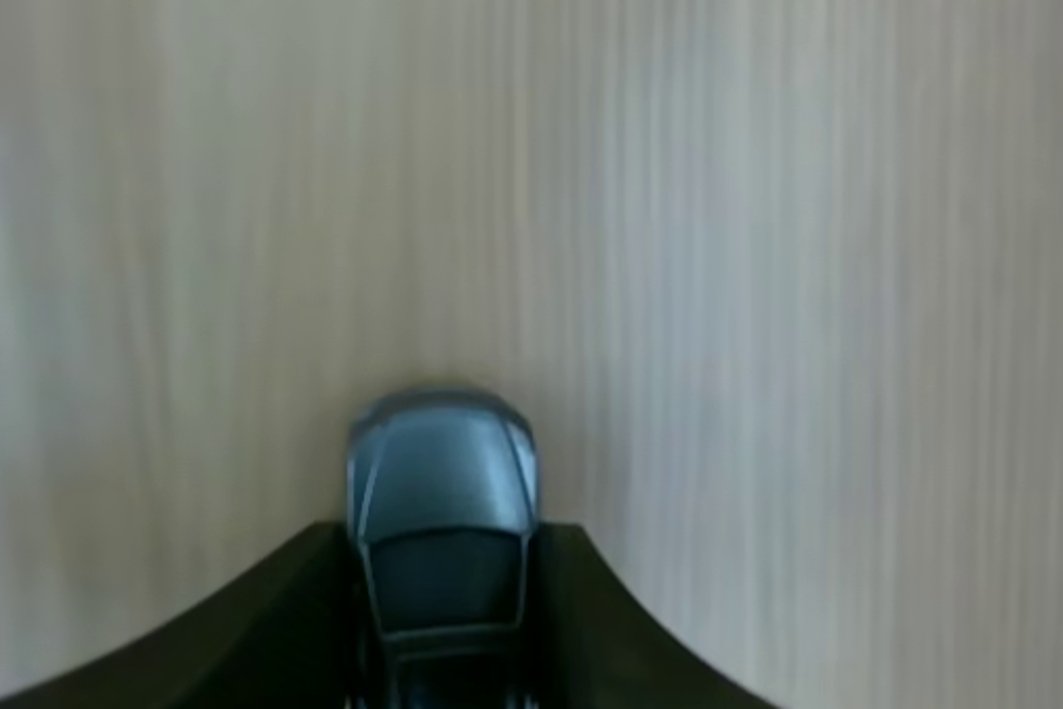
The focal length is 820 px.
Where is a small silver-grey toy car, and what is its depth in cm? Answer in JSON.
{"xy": [440, 470], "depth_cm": 10.3}
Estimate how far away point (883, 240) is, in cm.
12.4
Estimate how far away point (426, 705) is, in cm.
10.4
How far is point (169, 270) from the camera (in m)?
0.10
